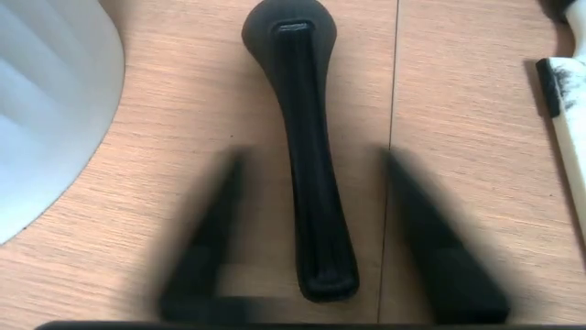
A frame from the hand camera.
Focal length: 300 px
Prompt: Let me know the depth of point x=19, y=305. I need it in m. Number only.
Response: 0.134

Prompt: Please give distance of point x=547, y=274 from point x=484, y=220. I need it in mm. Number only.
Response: 36

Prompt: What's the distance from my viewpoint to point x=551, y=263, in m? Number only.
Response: 0.140

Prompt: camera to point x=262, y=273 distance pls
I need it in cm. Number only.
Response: 14.0

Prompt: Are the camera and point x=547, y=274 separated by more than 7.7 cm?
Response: yes

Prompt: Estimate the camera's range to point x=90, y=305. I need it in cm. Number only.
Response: 13.5

